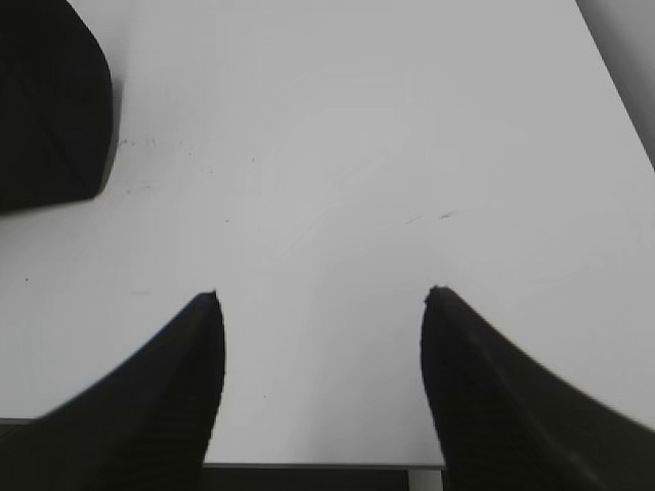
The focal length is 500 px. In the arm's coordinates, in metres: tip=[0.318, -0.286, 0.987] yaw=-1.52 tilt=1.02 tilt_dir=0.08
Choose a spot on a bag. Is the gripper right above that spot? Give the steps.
Bag: pixel (45, 102)
Where the gripper would land: (335, 471)
Gap right in the image ~ -0.191 m
Gap up in the image ~ 0.221 m
Image right, in the arm's axes = (cos(yaw), sin(yaw)) = (cos(-1.52), sin(-1.52)) = (0.051, -0.999)
Image up, in the arm's axes = (-sin(yaw), cos(yaw)) = (0.999, 0.051)
Move = gap right * image right + gap up * image up = -0.191 * (0.051, -0.999) + 0.221 * (0.999, 0.051) = (0.211, 0.202) m
Target = tip + move = (0.318, -0.286) + (0.211, 0.202) = (0.529, -0.084) m
Distance to move = sqrt(0.211**2 + 0.202**2) = 0.292 m
Lined up (within 0.02 m)? 0.292 >= 0.02, so no
